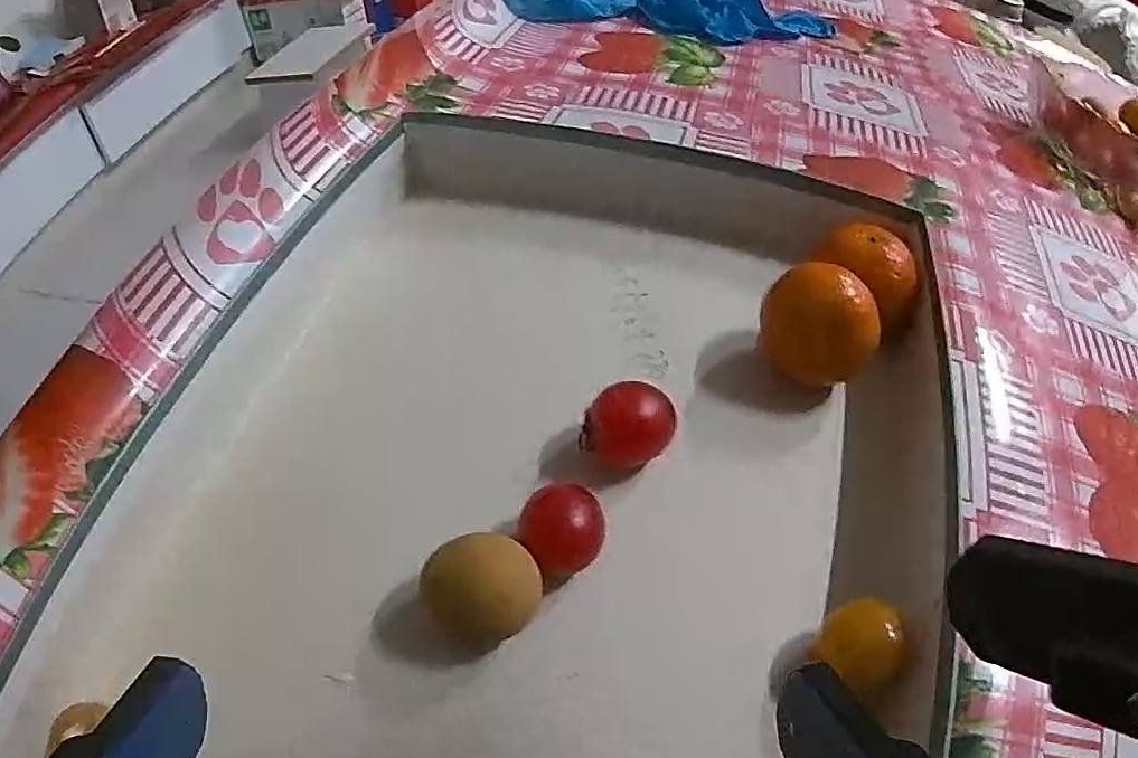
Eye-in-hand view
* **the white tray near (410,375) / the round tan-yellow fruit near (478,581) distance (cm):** 9
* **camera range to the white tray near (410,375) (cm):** 22
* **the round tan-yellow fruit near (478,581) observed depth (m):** 0.15
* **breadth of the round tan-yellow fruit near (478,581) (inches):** 1
